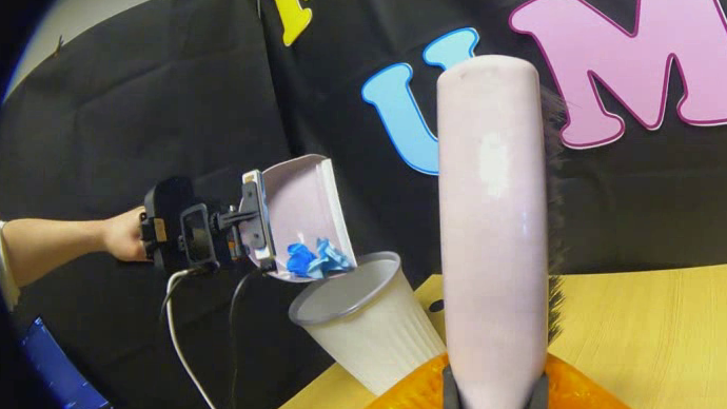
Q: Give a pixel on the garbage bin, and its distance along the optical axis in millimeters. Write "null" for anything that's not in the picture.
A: (367, 330), 451 millimeters
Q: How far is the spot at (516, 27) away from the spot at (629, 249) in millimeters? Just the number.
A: 511
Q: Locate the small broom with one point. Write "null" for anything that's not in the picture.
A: (493, 246)
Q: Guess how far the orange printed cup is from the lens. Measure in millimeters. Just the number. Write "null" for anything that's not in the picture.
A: null
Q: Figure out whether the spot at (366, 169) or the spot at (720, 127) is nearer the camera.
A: spot at (720, 127)
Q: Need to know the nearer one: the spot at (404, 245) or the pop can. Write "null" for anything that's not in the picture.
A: null
